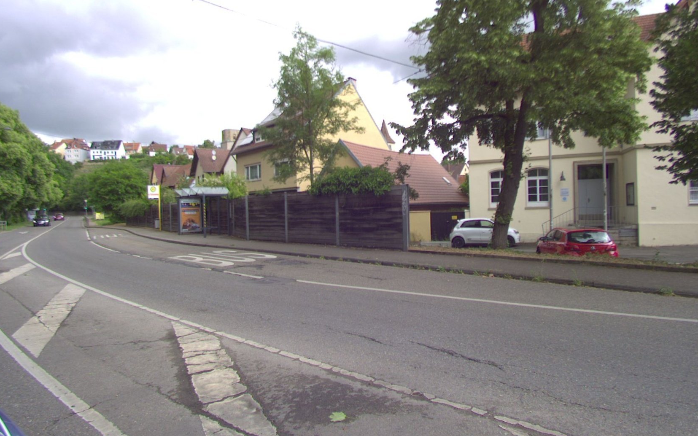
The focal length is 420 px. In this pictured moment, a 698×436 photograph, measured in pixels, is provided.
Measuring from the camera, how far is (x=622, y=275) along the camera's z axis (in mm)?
8405

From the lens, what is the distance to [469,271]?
9696mm

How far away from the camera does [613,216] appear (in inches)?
916

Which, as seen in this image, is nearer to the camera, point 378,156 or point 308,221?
point 308,221

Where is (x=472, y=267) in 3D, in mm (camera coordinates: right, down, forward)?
(2870, 1120, 9916)

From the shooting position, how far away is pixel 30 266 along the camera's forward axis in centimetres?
1270

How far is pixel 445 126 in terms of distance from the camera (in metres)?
15.6

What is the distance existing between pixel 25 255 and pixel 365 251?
45.7ft

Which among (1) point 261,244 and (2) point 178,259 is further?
(1) point 261,244

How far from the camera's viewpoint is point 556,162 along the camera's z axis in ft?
77.2

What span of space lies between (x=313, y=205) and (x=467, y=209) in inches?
698

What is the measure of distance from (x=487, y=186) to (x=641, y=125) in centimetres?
1237

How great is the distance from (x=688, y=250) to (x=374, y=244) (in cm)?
1401

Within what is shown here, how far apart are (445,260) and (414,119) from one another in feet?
21.4

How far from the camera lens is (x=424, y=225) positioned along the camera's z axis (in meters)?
26.3

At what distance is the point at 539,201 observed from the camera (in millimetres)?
24111

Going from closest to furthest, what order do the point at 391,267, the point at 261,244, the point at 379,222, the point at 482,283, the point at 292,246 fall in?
the point at 482,283 < the point at 391,267 < the point at 379,222 < the point at 292,246 < the point at 261,244

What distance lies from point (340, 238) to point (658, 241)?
599 inches

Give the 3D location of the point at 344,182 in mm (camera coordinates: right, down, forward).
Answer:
(-170, -1203, 14651)

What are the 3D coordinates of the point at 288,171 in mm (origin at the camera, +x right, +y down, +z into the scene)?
(-2416, -1777, 16603)

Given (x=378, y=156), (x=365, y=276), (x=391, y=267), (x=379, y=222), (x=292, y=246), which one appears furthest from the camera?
(x=378, y=156)

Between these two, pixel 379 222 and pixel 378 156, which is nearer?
pixel 379 222

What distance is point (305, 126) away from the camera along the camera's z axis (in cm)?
1869
